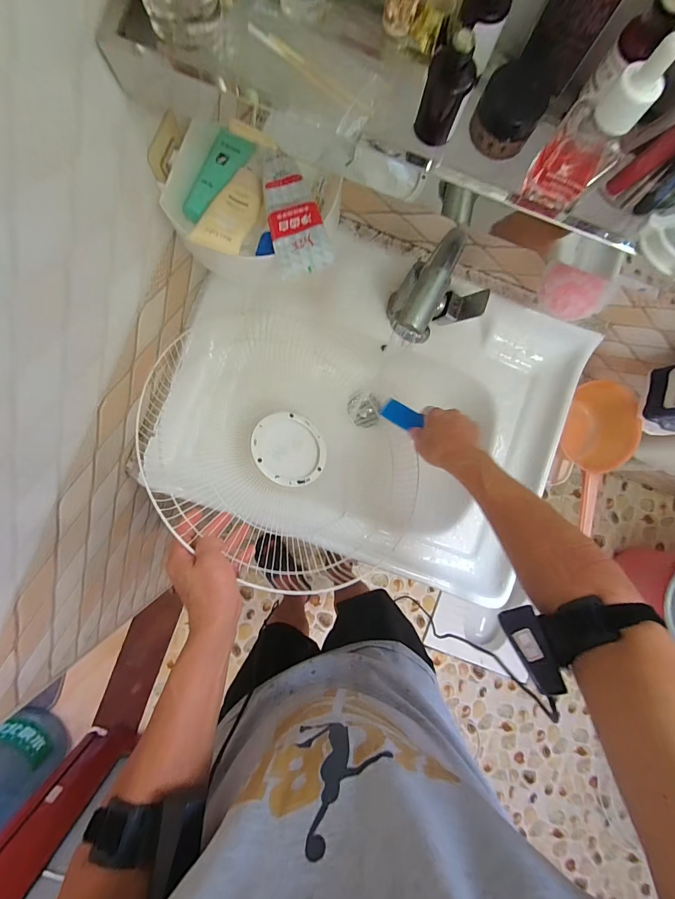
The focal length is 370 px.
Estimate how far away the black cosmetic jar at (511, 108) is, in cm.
26.3
